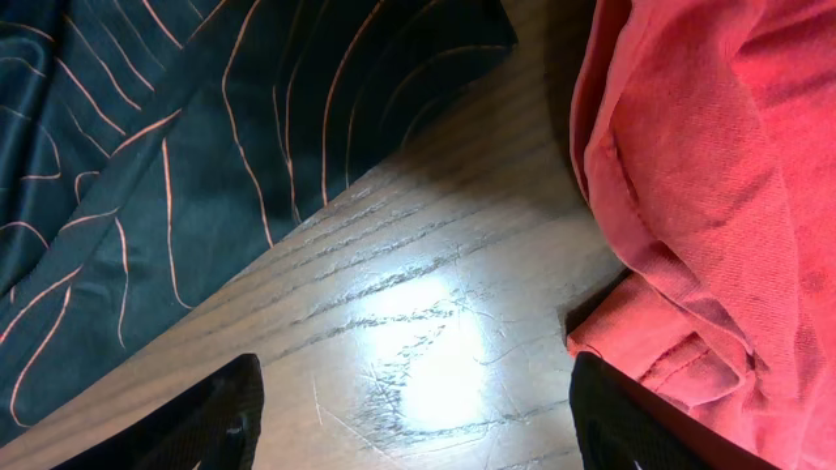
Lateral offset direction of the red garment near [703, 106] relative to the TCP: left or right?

The red garment near [703, 106]? right.

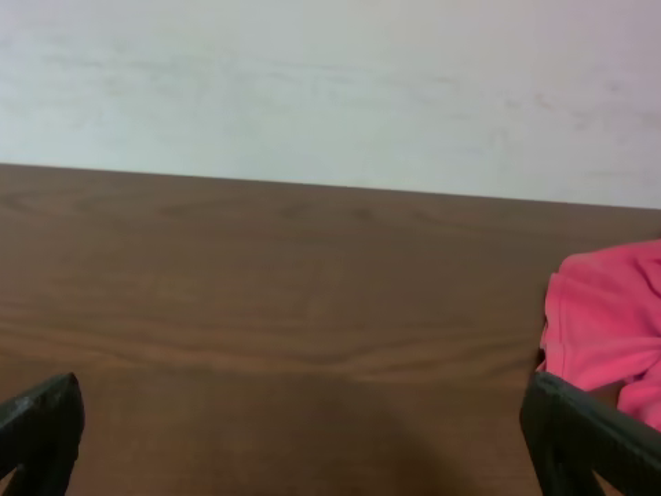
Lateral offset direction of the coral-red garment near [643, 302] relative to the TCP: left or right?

The coral-red garment near [643, 302]? right.

